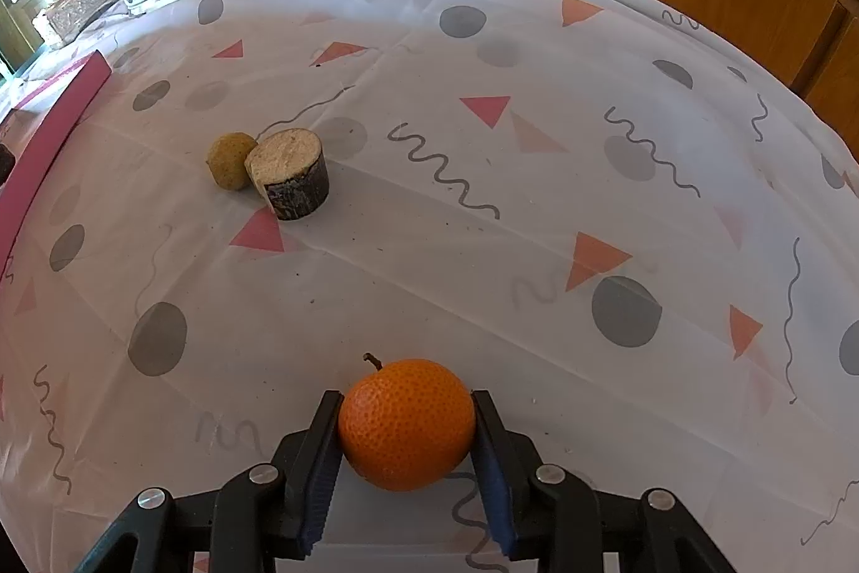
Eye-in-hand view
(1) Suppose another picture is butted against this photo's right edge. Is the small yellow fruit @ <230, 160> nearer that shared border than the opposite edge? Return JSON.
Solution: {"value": "no"}
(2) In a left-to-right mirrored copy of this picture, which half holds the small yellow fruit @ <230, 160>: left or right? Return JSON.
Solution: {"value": "right"}
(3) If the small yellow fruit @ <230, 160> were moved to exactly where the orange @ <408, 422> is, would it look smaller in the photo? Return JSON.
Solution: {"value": "no"}
